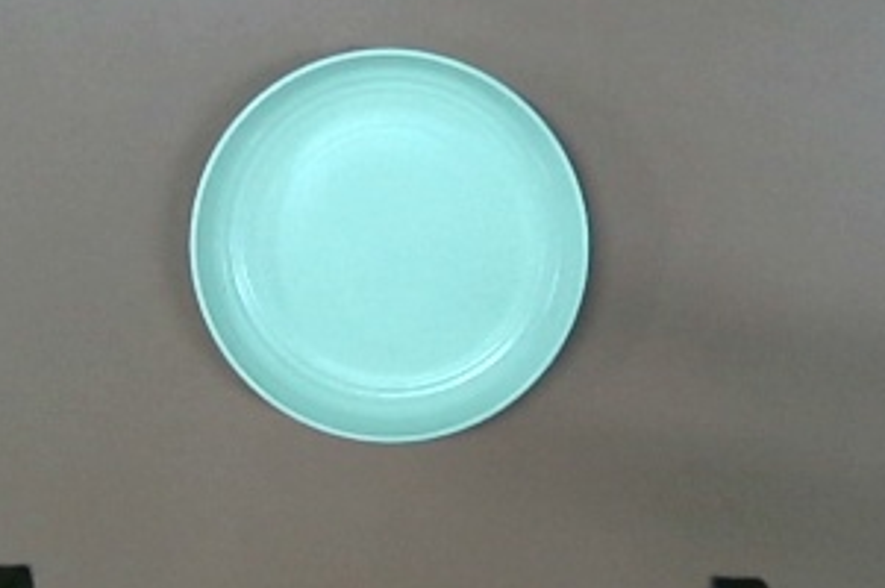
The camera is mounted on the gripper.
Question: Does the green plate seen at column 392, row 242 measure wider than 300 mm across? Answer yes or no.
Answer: No

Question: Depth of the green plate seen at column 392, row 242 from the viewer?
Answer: 58.8 cm

